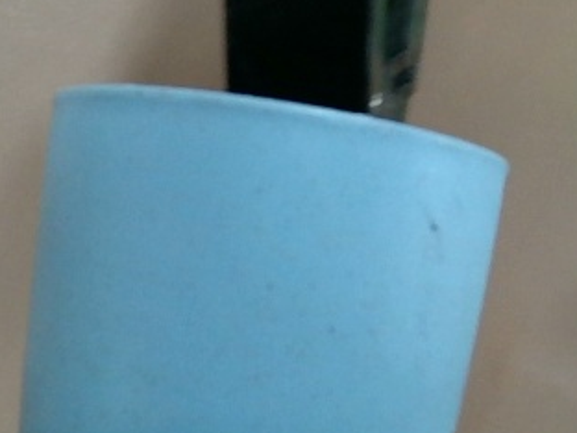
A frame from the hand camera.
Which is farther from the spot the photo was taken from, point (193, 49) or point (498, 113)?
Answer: point (498, 113)
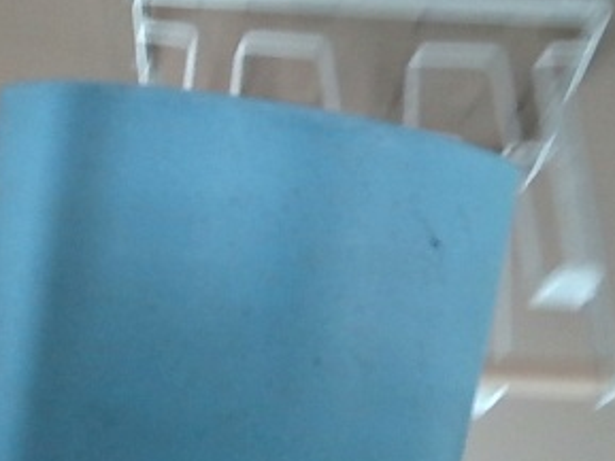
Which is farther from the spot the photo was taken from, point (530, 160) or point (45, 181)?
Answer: point (530, 160)
